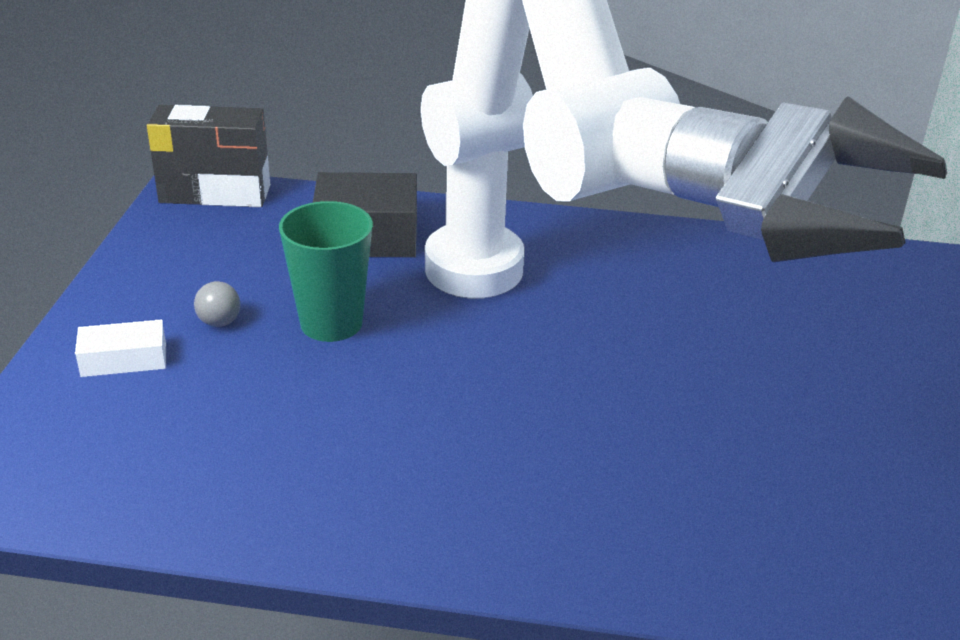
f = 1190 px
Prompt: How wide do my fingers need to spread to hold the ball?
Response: 0.042 m

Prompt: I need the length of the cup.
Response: 0.130 m

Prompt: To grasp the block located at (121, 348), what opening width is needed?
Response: 0.046 m

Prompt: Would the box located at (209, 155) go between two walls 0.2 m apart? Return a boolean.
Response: true

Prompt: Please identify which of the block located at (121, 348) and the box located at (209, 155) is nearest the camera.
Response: the block

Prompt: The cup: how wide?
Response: 0.070 m

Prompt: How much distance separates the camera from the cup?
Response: 1.057 m

